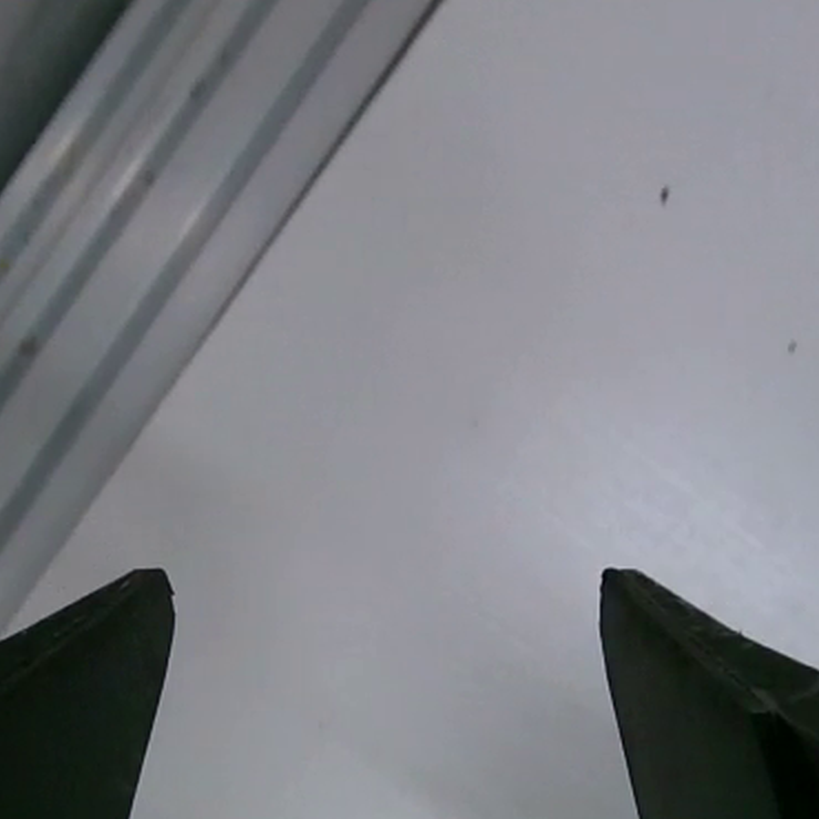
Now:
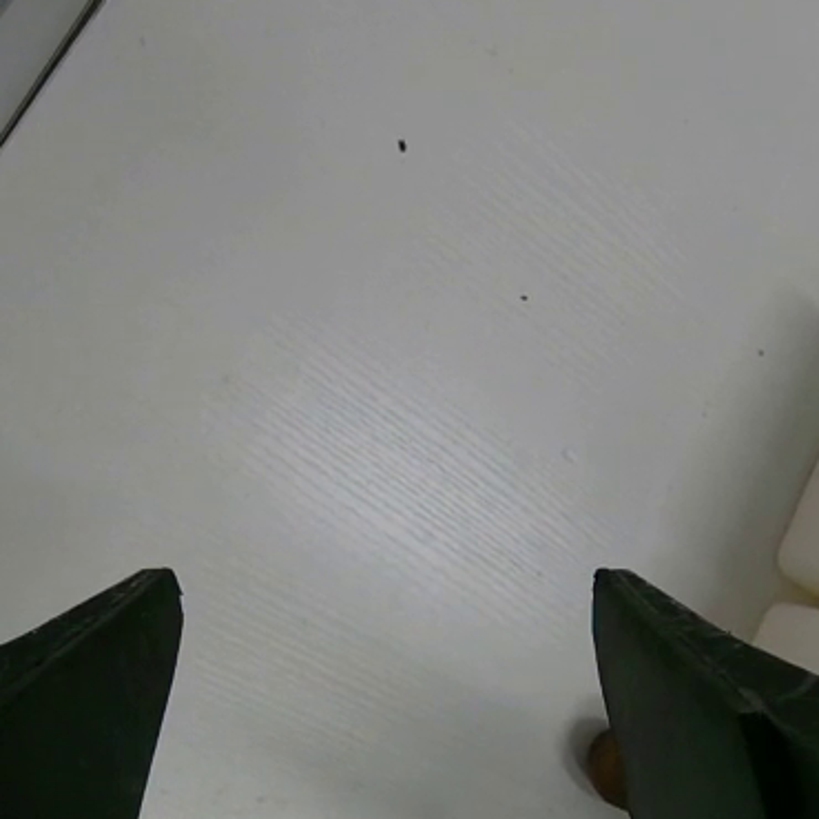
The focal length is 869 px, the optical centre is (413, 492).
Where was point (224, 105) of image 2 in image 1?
[490, 165]
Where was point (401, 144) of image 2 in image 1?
[664, 193]
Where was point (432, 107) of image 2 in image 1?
[699, 155]
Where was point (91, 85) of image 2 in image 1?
[372, 154]
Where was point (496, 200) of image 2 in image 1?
[765, 246]
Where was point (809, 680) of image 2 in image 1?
on the gripper
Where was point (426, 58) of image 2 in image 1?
[694, 107]
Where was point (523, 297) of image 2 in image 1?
[791, 347]
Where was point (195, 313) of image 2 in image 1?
[450, 358]
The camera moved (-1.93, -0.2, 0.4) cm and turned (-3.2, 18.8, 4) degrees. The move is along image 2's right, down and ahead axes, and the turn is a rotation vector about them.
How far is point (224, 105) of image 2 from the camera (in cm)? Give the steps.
In image 1: (490, 165)
Lens distortion: small
With the camera's turn undone = (490, 165) rotated by (3.2, -18.8, -4) degrees = (173, 103)
Shift in x = 173 - 224 = -51 px
Pixels from centre = 173 - 413 = -240 px
Depth = (focal length * move right - pixels from centre * move ahead) / shift = (869 * (-1.93) - (-240) * 0.4) / (-51) = (-1677.17 - (-96)) / (-51) = -1581.17 / (-51) = 31.0 cm
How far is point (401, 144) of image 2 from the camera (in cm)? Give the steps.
In image 1: (664, 193)
Lens distortion: small
With the camera's turn undone = (664, 193) rotated by (3.2, -18.8, -4) degrees = (352, 142)
Shift in x = 352 - 401 = -49 px
Pixels from centre = 352 - 413 = -61 px
Depth = (focal length * move right - pixels from centre * move ahead) / shift = (869 * (-1.93) - (-61) * 0.4) / (-49) = (-1677.17 - (-24.4)) / (-49) = -1652.77 / (-49) = 33.7 cm
